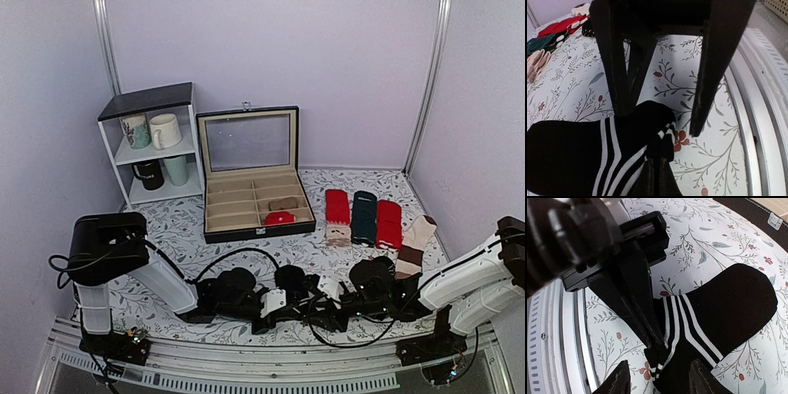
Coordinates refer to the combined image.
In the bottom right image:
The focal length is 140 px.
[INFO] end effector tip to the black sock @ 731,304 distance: 3.9 inches
